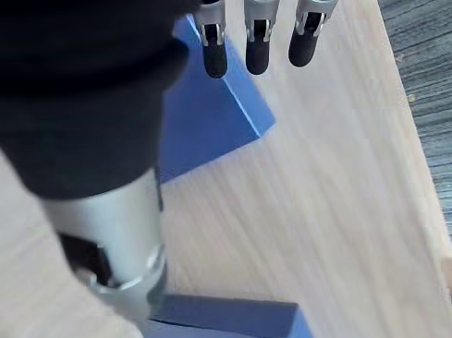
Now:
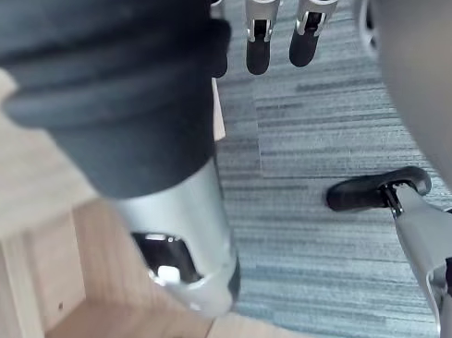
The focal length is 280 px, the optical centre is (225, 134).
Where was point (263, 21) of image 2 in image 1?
on the gripper
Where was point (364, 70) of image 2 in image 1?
out of view
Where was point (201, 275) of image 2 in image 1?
moved
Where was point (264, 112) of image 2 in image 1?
out of view
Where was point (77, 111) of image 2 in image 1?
moved
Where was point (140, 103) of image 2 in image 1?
on the gripper
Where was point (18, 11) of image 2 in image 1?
moved
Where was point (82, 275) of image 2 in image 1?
hidden
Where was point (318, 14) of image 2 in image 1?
on the gripper
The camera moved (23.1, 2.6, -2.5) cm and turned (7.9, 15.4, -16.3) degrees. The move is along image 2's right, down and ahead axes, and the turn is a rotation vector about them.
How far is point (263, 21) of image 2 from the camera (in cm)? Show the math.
Same point in image 1: it moves with the camera, so can't triangulate
Depth by eye ~ 16.5 cm
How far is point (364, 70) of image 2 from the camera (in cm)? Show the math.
Same point in image 1: out of view, so can't triangulate
Depth by eye ~ 54.5 cm
